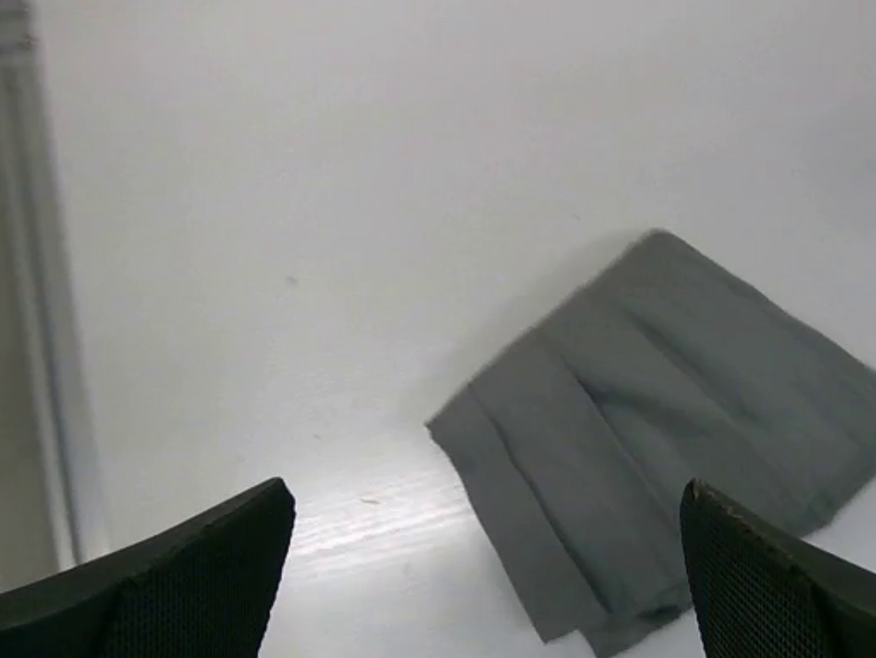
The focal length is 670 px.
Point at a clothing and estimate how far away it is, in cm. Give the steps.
Pixel: (680, 423)
Edges: (505, 566), (803, 324)
Span in pixels = √((803 − 505)² + (566 − 324)²) = 384 px
Physical span ≈ 26.1 cm
Depth = focal length × physical span ÷ span in pixels = 670 × 26.1 ÷ 384 = 45.5 cm
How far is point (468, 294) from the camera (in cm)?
48.2
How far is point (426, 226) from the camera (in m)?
0.490
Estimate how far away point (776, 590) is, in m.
0.093
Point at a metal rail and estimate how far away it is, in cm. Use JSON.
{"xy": [23, 286], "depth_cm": 48.4}
